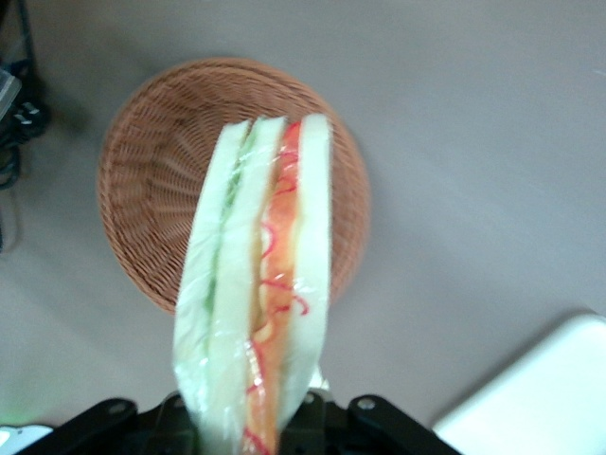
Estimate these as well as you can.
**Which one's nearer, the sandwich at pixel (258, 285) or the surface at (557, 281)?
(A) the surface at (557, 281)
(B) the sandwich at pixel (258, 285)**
B

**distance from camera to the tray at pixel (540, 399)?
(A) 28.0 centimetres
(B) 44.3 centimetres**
B

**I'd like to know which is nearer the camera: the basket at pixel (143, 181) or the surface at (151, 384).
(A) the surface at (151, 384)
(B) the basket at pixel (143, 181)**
B

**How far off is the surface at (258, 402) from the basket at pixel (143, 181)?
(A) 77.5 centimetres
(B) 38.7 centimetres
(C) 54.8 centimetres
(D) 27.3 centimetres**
B

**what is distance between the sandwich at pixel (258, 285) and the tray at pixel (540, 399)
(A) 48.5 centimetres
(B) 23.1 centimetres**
A

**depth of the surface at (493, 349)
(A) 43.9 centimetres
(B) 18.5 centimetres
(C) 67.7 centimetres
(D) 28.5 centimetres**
A

